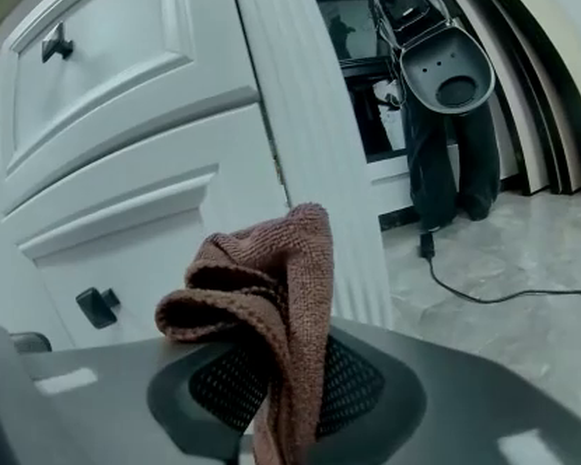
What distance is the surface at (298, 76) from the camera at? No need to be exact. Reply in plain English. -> 10 centimetres or so.
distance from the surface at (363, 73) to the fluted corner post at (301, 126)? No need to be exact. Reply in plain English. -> I'd say 151 centimetres.
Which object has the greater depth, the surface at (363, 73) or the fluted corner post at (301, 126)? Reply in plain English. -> The surface at (363, 73) is farther.
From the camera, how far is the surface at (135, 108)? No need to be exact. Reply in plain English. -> 10 centimetres from the camera.
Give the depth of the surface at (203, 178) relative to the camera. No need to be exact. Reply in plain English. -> 11 centimetres or so.
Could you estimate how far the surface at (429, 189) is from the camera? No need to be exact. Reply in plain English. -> The surface at (429, 189) sits about 83 centimetres away.
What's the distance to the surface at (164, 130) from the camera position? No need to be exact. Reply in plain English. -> It's roughly 11 centimetres from the lens.
